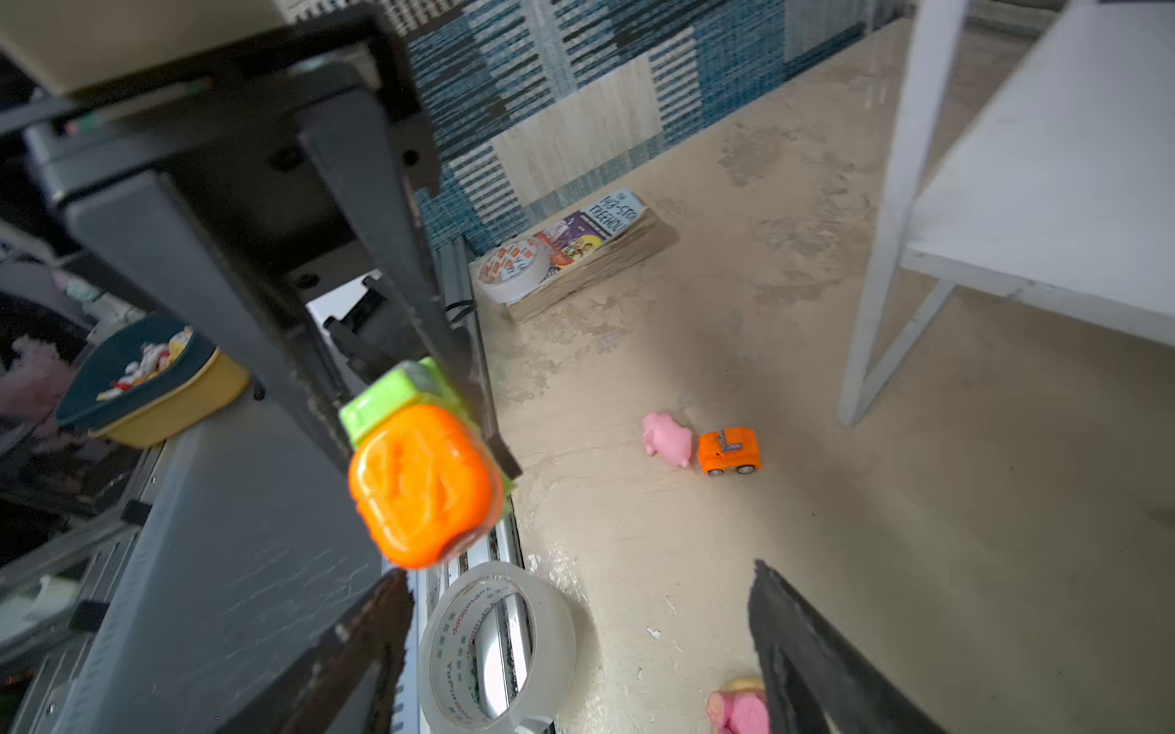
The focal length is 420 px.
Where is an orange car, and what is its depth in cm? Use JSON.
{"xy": [728, 449], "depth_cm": 30.5}
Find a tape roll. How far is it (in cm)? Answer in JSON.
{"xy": [447, 674], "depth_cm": 28.7}
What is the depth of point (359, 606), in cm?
8.0
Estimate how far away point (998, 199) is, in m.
0.180
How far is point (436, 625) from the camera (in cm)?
29.0
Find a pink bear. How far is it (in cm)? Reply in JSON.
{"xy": [667, 437], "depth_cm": 32.6}
